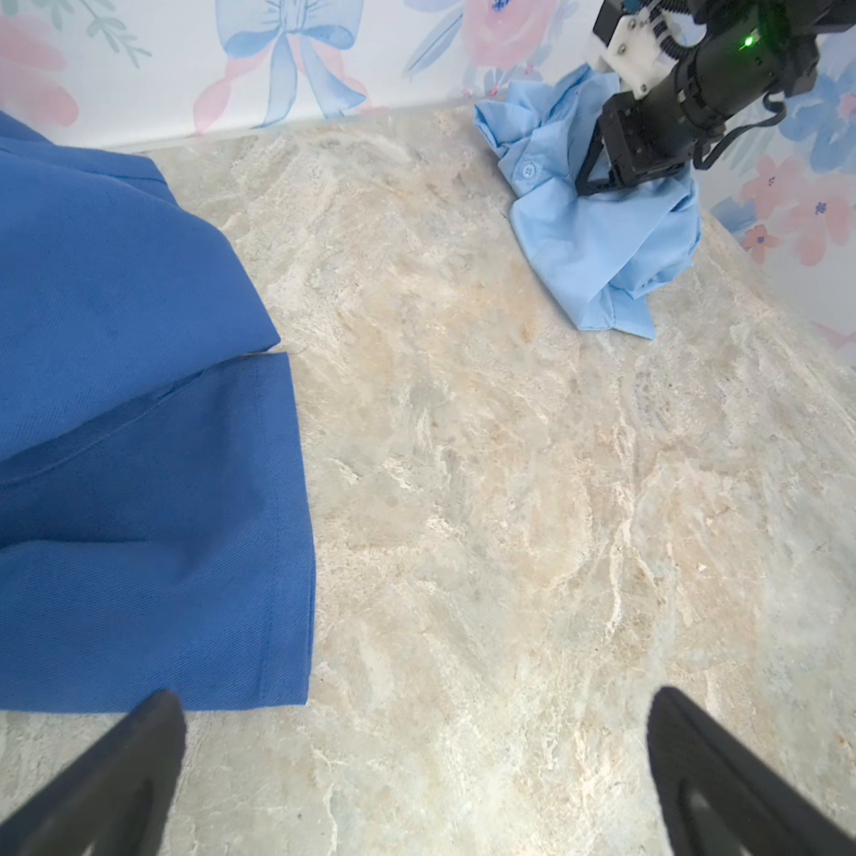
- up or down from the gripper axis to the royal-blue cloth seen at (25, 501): down
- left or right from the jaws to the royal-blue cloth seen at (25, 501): left
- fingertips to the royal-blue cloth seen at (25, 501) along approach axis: 173 mm
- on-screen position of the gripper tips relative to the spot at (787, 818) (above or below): above
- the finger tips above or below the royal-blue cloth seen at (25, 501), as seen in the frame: below
